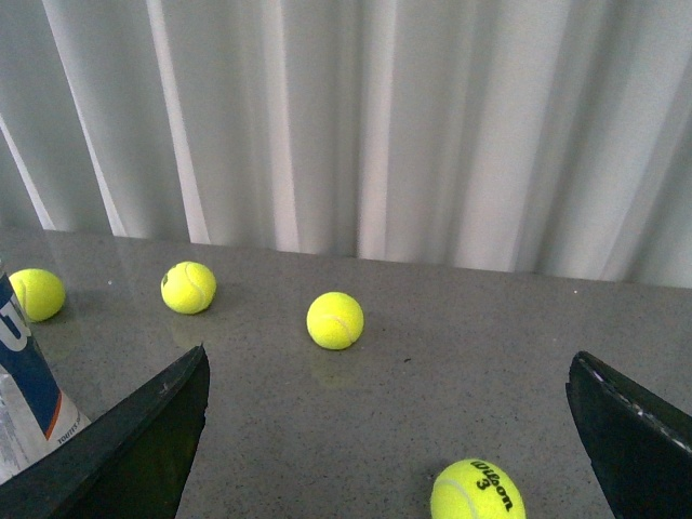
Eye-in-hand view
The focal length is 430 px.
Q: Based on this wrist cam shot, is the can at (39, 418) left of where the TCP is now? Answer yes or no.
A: yes
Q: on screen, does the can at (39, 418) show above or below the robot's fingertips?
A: below
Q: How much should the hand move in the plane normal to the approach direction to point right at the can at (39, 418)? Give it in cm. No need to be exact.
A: left: 20 cm; down: 15 cm
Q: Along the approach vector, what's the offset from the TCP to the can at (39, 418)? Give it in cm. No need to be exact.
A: 11 cm
